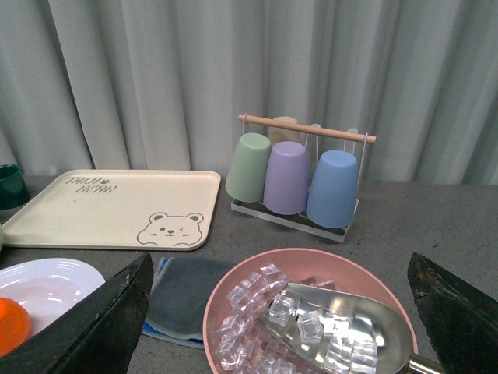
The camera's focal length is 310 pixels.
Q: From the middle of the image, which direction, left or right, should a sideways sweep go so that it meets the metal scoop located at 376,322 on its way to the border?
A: right
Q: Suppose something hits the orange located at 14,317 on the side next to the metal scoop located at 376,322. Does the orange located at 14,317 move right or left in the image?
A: left
